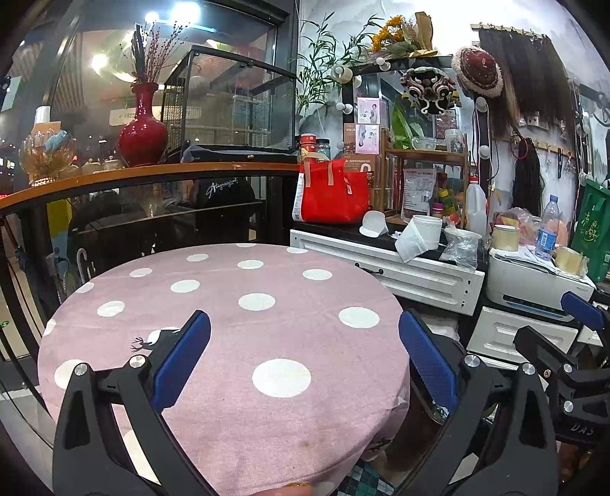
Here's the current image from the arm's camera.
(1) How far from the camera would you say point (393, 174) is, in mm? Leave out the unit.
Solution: 1132
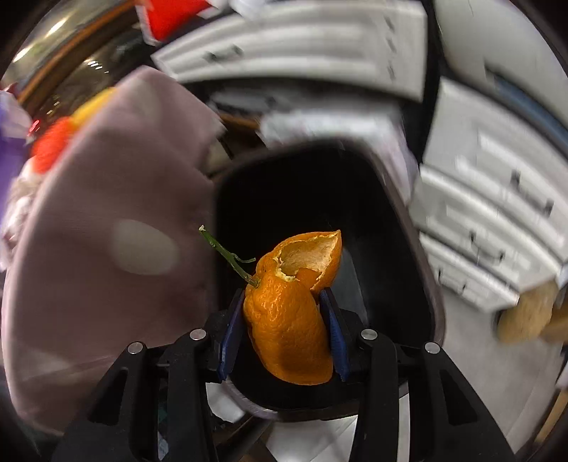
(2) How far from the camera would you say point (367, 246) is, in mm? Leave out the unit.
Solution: 318
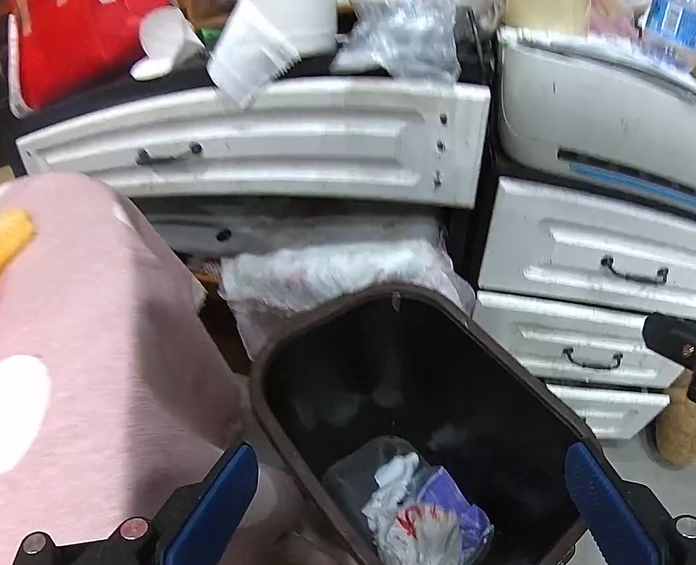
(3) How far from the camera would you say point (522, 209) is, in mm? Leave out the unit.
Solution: 446
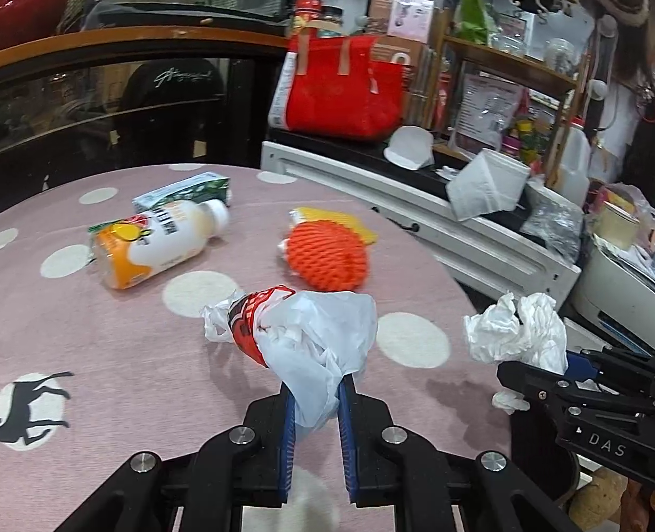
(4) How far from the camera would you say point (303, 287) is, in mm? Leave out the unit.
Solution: 308
